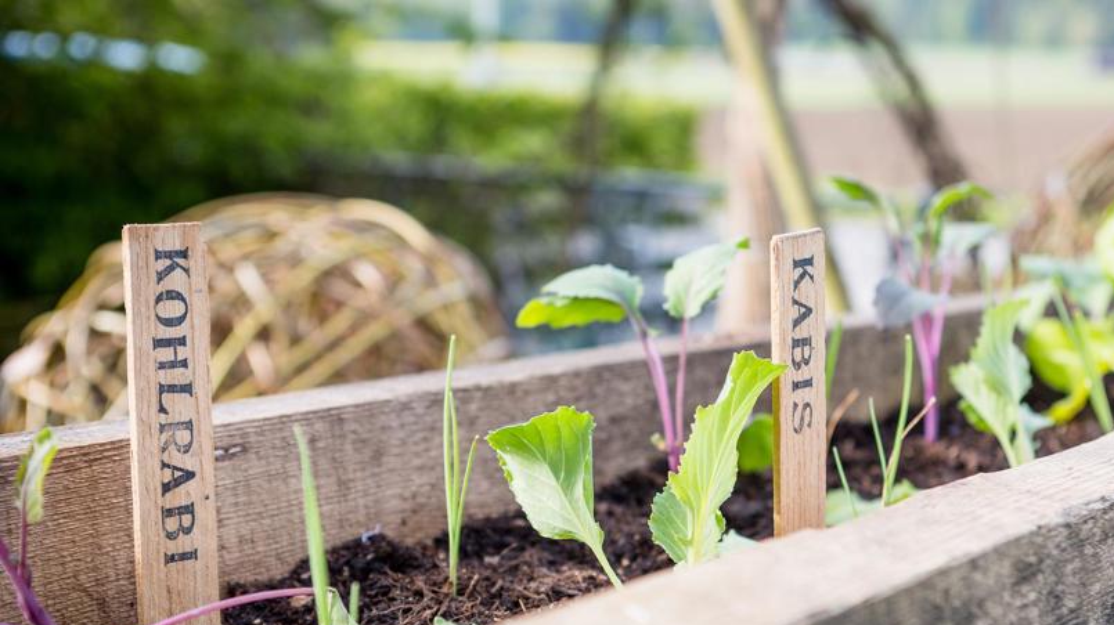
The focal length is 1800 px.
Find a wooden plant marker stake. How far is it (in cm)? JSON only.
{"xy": [172, 423], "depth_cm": 86.4}
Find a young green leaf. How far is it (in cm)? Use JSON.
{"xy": [316, 560], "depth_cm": 72.3}
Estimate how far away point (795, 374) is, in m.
0.887
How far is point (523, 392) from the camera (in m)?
1.133
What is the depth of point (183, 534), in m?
0.882
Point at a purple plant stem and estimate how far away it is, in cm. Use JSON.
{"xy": [187, 617], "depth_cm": 80.4}
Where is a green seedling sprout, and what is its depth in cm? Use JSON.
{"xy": [923, 273], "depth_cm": 127.7}
